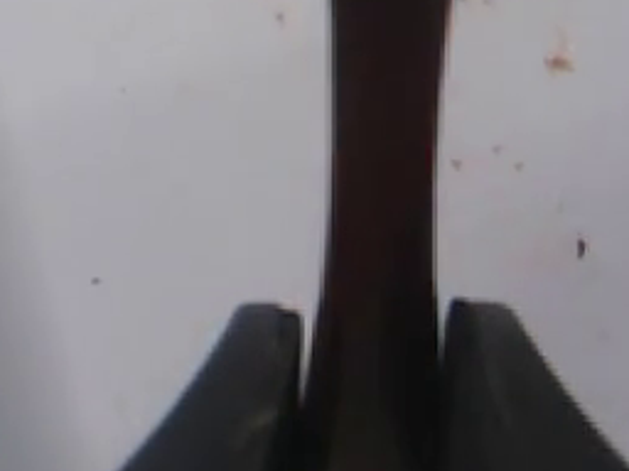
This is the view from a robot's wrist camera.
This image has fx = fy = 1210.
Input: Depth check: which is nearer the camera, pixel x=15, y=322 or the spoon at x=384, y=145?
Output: the spoon at x=384, y=145
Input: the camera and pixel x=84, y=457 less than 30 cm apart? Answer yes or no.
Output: yes
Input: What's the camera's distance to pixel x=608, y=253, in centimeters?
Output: 17.3 cm
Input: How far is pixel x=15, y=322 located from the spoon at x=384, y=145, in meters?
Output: 0.090 m
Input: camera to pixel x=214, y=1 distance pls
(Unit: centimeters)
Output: 16.7 cm
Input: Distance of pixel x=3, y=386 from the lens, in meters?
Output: 0.166 m
